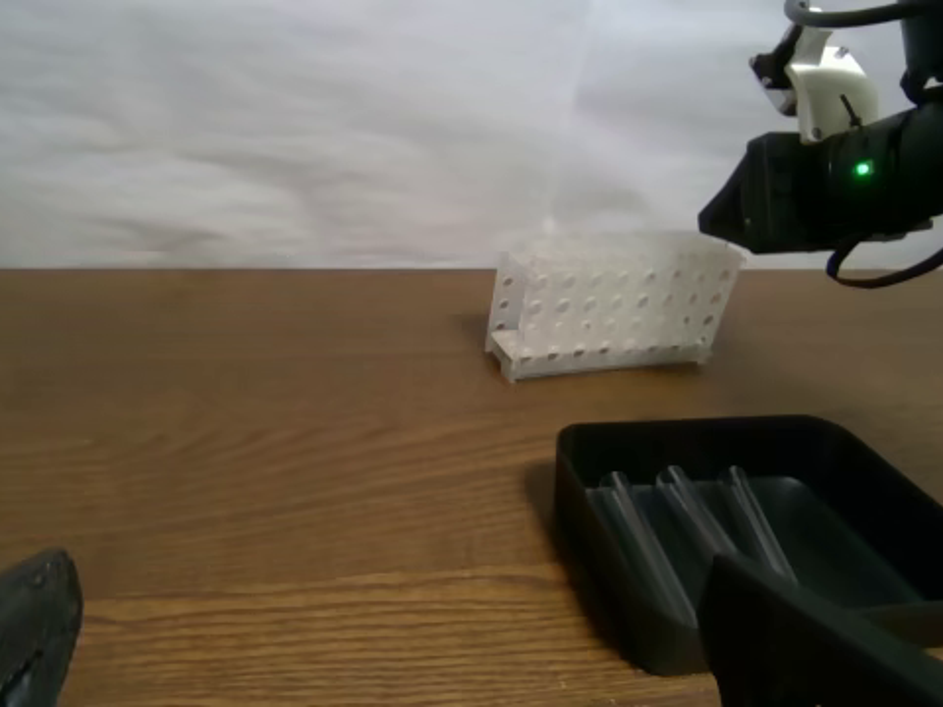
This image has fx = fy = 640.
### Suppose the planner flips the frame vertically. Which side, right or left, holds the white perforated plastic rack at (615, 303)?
Right

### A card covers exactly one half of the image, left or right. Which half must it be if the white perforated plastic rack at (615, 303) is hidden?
Right

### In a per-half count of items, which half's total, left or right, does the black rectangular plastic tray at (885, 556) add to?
Right

